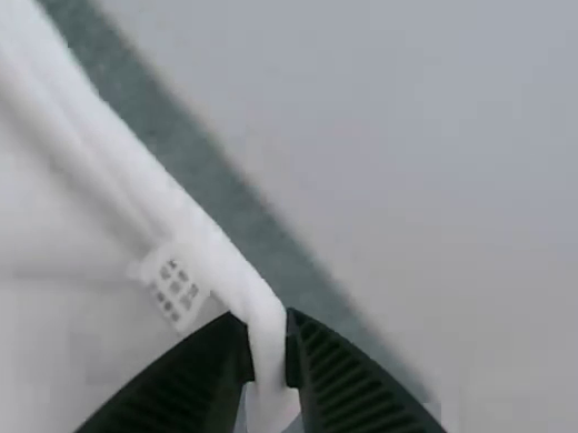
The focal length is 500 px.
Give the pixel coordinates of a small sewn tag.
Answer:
[172,283]

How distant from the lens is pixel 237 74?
15.23 inches

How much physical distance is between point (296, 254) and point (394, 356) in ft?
0.588

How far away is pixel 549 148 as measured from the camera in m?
0.364

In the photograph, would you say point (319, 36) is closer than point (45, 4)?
No

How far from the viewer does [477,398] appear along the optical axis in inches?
20.97

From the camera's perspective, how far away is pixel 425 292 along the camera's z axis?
1.619ft

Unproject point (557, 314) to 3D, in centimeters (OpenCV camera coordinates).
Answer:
(25.5, 9.3, 46.6)

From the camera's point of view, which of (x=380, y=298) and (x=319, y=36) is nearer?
(x=319, y=36)

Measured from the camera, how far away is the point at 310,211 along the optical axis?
453 millimetres

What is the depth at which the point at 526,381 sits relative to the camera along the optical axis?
0.508 metres

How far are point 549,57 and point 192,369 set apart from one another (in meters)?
0.323

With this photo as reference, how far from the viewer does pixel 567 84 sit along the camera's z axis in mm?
333

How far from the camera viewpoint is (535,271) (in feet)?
1.445

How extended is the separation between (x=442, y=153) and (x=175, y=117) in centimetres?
20.7

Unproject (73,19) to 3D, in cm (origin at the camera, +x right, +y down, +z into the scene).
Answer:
(-13.8, -12.7, 33.2)

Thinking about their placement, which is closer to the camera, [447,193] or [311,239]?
[447,193]

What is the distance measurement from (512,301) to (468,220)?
109mm
